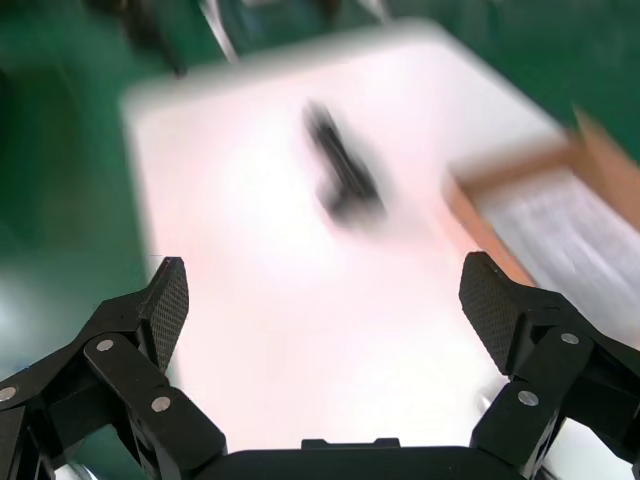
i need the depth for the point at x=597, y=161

20.1 inches

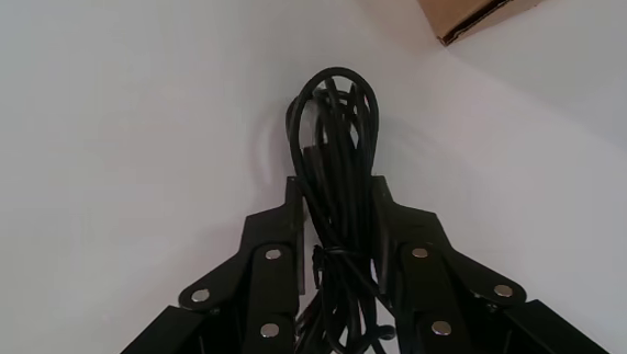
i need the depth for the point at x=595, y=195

8.7 inches

